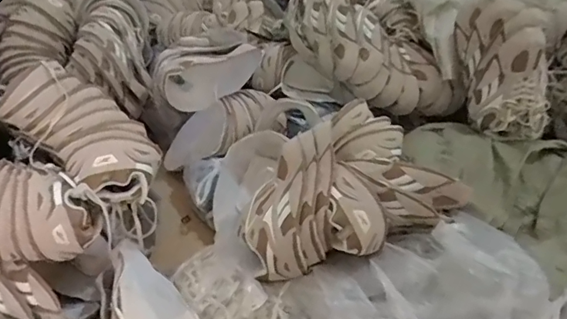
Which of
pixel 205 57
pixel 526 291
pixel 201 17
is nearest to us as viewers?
pixel 526 291

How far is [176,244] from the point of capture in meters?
1.004

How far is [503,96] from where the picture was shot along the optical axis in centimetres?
98.3

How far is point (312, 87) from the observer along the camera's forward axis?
1258 mm

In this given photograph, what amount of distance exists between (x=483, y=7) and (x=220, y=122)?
66.0 centimetres

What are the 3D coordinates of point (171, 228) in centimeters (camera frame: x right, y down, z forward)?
(-25.2, 15.5, 102.4)

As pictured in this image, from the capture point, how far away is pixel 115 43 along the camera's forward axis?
1.102 metres

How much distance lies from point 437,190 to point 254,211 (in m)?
0.336

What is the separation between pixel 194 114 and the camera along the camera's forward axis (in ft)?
3.595

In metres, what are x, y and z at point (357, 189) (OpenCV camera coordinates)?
(0.127, 0.051, 0.787)

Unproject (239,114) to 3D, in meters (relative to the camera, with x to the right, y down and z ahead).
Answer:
(-0.104, -0.106, 1.077)

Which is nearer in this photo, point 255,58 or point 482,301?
point 482,301

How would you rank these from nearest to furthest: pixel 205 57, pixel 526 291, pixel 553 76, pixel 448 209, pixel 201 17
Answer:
pixel 526 291 → pixel 448 209 → pixel 205 57 → pixel 553 76 → pixel 201 17

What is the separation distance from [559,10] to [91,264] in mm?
1302

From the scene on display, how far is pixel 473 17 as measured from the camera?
104.6cm

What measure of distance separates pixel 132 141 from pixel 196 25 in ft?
2.082

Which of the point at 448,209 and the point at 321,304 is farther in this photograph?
the point at 448,209

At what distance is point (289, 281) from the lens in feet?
2.686

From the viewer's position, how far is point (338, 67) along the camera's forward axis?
1.161 m

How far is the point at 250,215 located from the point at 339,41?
51.3 centimetres

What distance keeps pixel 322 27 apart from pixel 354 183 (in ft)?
1.713

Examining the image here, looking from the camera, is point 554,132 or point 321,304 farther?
point 554,132

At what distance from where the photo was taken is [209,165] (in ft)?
3.392
